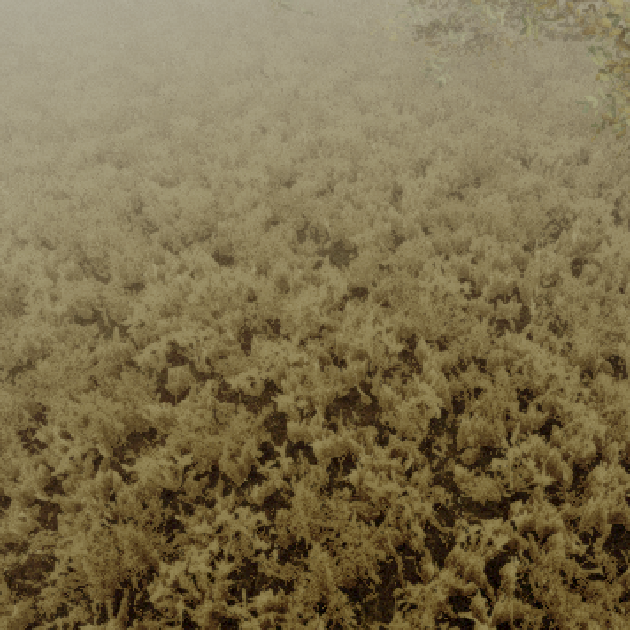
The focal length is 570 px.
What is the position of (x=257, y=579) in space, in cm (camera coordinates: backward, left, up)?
(-530, 45, -219)

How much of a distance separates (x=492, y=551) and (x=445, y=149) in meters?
6.45

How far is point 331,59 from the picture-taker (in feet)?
39.1

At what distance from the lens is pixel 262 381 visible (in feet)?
21.0

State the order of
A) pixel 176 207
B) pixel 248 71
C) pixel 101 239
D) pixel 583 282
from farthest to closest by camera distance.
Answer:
pixel 248 71 > pixel 176 207 > pixel 101 239 > pixel 583 282

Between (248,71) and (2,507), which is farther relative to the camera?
(248,71)

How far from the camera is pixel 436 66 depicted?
30.8 feet

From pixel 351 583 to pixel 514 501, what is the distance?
1.63 m

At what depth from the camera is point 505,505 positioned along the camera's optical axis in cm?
539

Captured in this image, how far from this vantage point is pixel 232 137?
31.3 feet

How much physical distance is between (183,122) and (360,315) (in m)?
5.59

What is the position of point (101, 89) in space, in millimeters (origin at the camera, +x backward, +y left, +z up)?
(-11240, 4258, 4578)

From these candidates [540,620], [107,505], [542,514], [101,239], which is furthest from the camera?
[101,239]

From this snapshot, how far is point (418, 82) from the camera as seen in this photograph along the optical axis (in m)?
9.93

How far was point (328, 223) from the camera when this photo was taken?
25.7 ft

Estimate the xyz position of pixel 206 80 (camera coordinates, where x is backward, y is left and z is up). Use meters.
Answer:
(-11.37, 2.24, 4.89)

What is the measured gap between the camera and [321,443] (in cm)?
574

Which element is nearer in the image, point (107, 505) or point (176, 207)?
point (107, 505)

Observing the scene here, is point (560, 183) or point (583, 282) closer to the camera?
point (583, 282)

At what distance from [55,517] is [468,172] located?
672 cm

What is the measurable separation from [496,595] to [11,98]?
11798mm

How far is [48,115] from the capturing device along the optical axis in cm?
1130

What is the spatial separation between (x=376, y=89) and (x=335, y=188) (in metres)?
2.91
